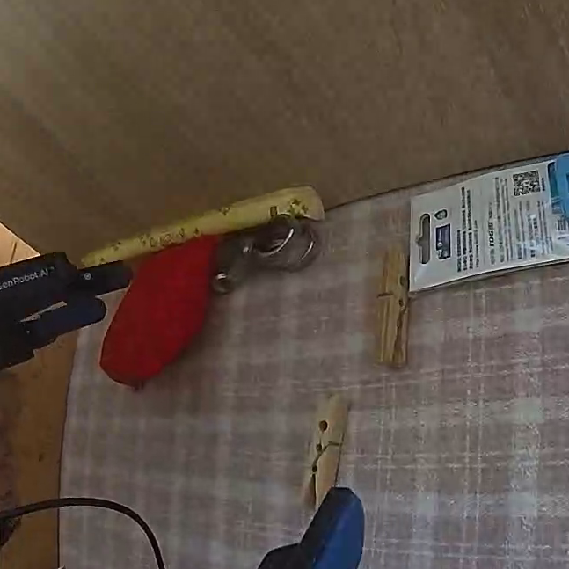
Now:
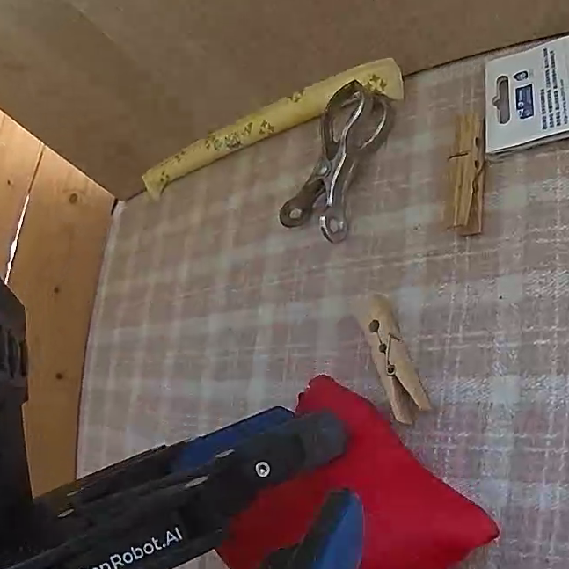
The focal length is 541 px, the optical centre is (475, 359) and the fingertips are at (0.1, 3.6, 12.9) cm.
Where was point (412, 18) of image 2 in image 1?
[340, 158]
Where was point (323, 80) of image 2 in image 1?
[250, 198]
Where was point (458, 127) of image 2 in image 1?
[385, 263]
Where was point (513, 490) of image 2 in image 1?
out of view
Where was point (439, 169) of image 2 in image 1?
[370, 301]
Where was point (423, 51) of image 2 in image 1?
[352, 183]
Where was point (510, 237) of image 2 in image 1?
[429, 371]
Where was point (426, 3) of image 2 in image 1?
[353, 147]
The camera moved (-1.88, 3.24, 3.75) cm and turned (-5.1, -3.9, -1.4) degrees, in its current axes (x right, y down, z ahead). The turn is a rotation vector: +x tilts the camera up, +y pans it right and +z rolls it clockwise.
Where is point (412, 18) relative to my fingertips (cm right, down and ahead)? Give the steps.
Match in image 1: (340, 158)
Lens distortion: too large to triangulate
Depth by eye ≈ 21.3 cm
Right of the camera ≈ -2.9 cm
Down from the camera ≈ -15.8 cm
From the fingertips = (right, down, depth) − fingertips = (-2.9, -15.8, 21.3) − (0.1, 3.6, 12.9) = (-3.0, -19.4, 8.4) cm
Would closing now pinch that exact spot? no
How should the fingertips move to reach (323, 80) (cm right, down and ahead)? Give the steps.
Match in image 1: (250, 198)
Lens distortion: too large to triangulate
Depth by eye ≈ 25.5 cm
Right of the camera ≈ -8.2 cm
Down from the camera ≈ -15.0 cm
From the fingertips = (right, down, depth) − fingertips = (-8.2, -15.0, 25.5) − (0.1, 3.6, 12.9) = (-8.3, -18.6, 12.6) cm
Would closing now pinch that exact spot? no
